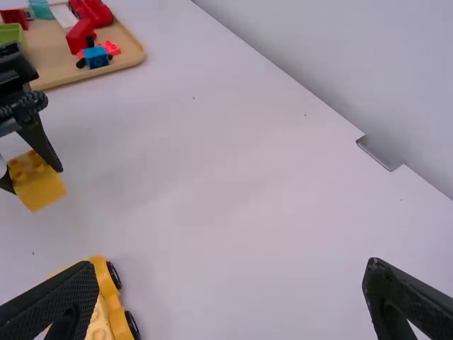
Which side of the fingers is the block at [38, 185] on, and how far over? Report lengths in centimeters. Best guess: 15.9cm left.
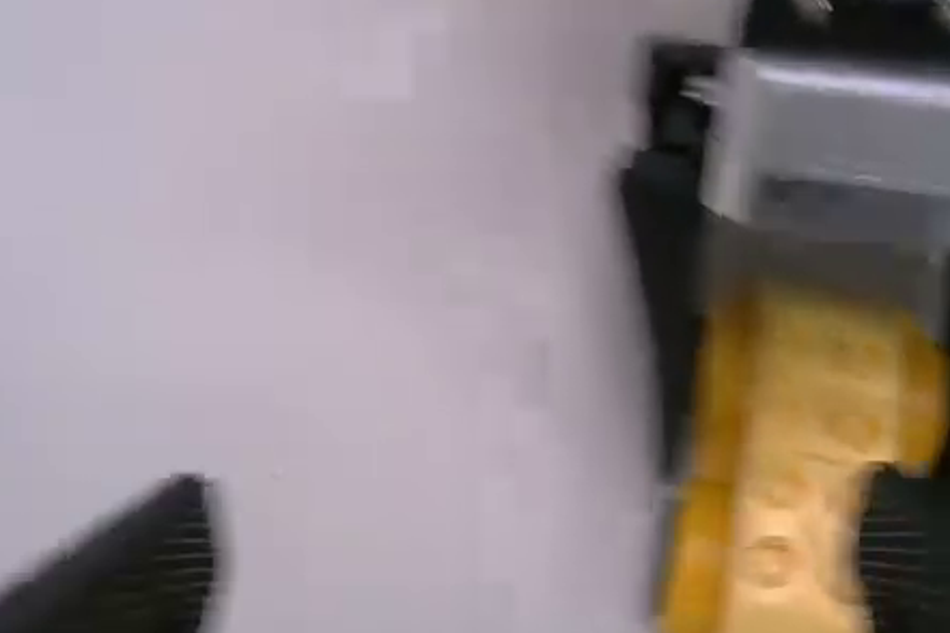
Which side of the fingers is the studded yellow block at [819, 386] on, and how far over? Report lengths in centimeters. Best guess: 6.0cm right.
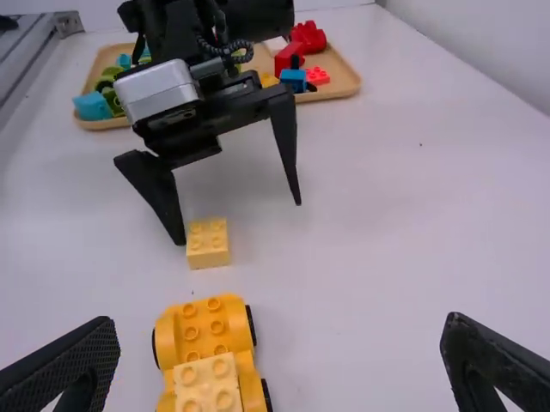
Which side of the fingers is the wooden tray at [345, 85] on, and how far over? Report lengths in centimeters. Best guess: 9.3cm right.
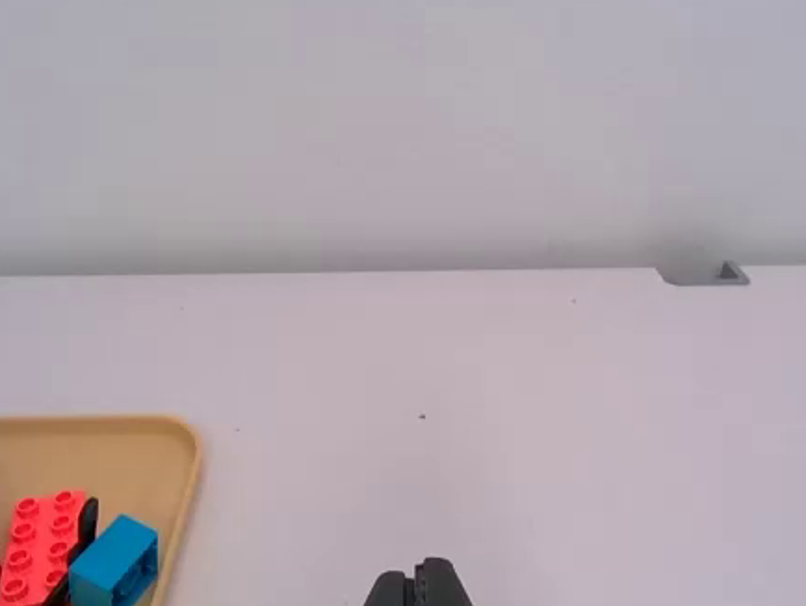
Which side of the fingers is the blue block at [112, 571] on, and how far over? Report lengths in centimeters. Best guess: 11.8cm left.
